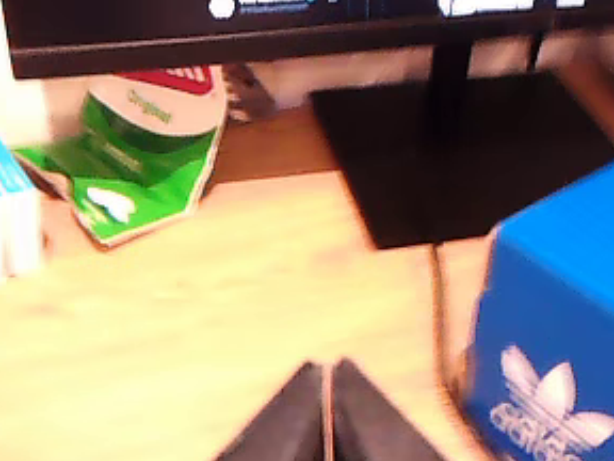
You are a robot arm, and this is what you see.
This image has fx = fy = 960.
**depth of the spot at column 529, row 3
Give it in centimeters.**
52.1 cm

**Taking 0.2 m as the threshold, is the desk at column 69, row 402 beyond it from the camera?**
Yes

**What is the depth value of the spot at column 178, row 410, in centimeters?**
45.7 cm

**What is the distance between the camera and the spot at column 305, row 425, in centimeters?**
11.1 cm

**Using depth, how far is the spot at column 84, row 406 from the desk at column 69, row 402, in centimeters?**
0.8 cm

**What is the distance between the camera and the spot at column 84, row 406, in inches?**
18.0 in

